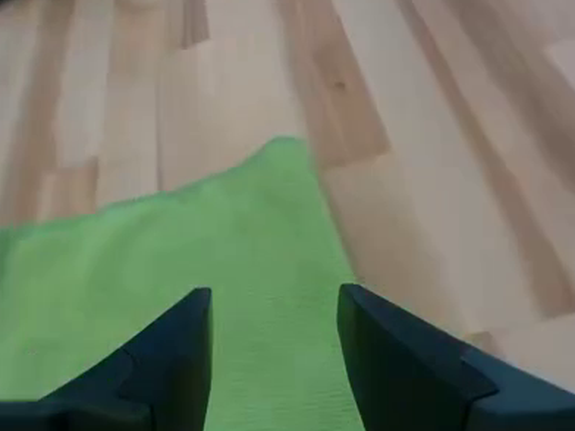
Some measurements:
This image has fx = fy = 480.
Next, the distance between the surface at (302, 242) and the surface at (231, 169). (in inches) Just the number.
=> 2.7
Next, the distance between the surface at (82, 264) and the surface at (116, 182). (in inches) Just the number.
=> 2.3
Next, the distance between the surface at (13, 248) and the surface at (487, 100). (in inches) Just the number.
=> 11.3
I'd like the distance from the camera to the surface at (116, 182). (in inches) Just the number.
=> 11.5
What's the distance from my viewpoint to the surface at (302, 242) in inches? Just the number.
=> 9.2
